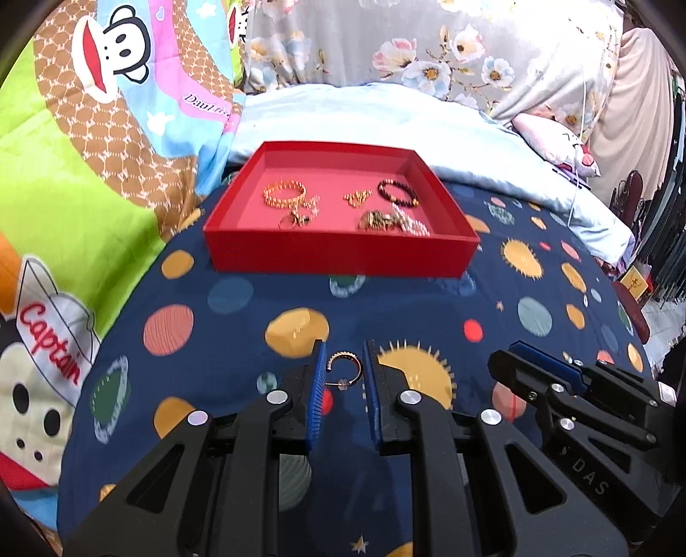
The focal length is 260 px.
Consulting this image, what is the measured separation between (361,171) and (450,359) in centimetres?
31.9

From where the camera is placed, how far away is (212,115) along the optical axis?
387mm

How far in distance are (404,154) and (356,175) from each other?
0.09 metres

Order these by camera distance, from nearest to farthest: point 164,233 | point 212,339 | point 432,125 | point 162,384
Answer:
1. point 162,384
2. point 212,339
3. point 164,233
4. point 432,125

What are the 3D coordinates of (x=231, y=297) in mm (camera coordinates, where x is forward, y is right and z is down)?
(208, -94, 15)

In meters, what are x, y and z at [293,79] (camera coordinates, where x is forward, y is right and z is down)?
(0.891, -0.216, -0.865)

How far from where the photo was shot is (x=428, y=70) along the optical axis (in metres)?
0.82

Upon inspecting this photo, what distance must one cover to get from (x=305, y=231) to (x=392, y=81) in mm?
1112

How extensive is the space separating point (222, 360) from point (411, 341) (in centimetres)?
14.1

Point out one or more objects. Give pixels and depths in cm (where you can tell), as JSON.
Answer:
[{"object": "red tray", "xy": [339, 253], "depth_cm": 21.7}, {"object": "planet-print blanket", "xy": [240, 326], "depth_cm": 18.9}, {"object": "pale blue pillow", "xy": [377, 116], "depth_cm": 61.4}, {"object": "small gold hoop earring", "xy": [345, 364]}, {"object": "dark bead bracelet", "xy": [397, 193]}, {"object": "gold bracelet", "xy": [284, 194]}]

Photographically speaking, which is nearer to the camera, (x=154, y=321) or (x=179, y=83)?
(x=154, y=321)

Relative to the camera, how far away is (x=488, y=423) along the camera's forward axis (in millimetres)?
61

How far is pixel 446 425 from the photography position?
0.06 meters

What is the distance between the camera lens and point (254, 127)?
44.1 cm

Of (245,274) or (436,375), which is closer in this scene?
(436,375)

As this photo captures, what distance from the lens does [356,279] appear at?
235 millimetres

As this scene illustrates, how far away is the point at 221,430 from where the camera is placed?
2.59 inches

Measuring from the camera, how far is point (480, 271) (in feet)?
0.84
